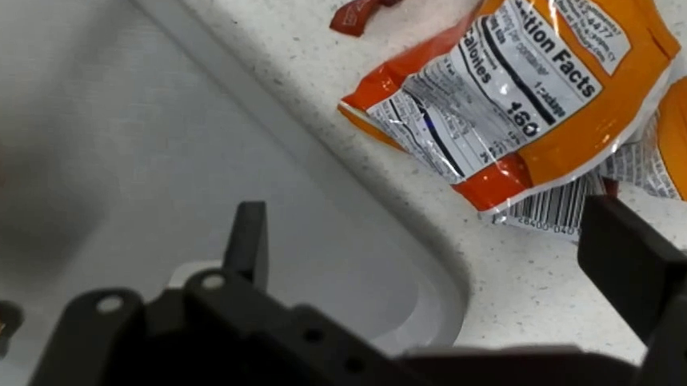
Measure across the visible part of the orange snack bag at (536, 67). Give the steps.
Real size: about 5.8 cm
Opposite edges: (474, 10), (621, 146)
Apparent size = sqrt((621 - 474)^2 + (146 - 10)^2) = 200 px
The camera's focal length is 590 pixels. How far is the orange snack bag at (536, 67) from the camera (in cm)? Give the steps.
Depth = focal length * real size / apparent size = 590 * 5.8 / 200 = 17.1 cm
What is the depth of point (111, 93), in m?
0.242
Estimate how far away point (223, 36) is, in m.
0.227
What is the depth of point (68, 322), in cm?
10.4
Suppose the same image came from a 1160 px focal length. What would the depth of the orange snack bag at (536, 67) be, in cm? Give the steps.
Depth = focal length * real size / apparent size = 1160 * 5.8 / 200 = 33.6 cm
